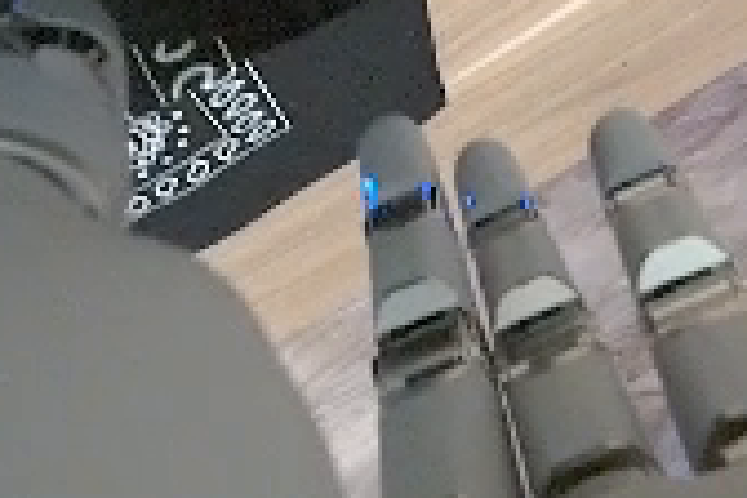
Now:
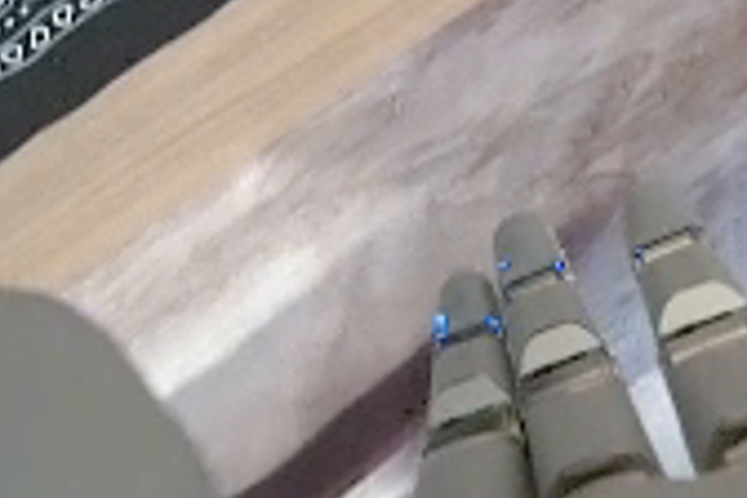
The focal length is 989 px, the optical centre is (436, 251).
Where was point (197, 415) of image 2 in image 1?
out of view
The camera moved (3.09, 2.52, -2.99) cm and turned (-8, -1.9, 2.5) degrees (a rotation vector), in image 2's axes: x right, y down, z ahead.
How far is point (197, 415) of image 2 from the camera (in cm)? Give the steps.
Same point in image 1: out of view, so can't triangulate
Estimated depth ~ 50.5 cm
